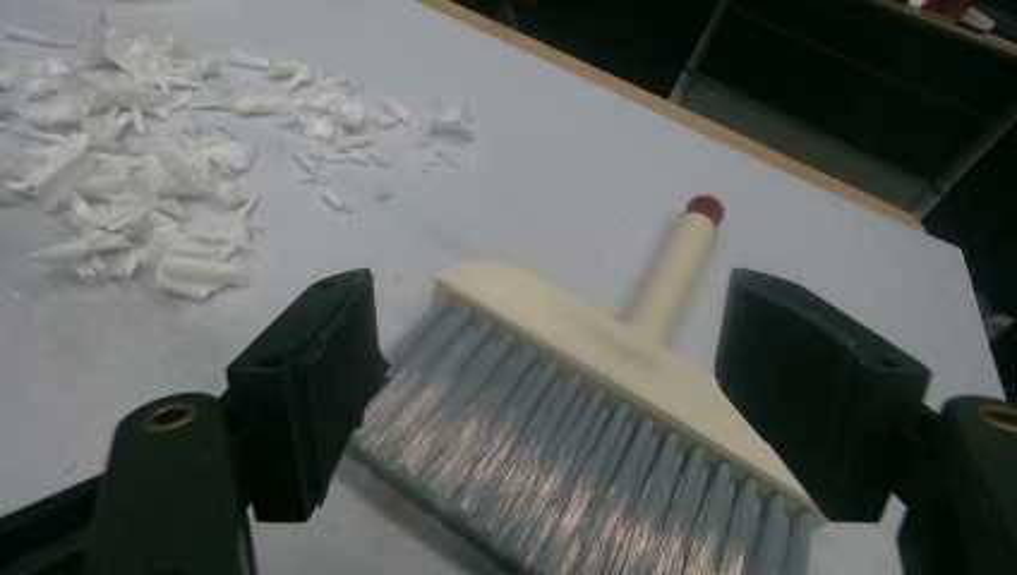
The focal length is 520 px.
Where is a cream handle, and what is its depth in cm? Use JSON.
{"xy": [668, 281], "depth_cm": 27.0}
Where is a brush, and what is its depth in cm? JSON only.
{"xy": [560, 437], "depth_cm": 18.0}
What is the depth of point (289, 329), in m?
0.075
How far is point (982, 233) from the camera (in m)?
1.344
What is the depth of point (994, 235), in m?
1.334
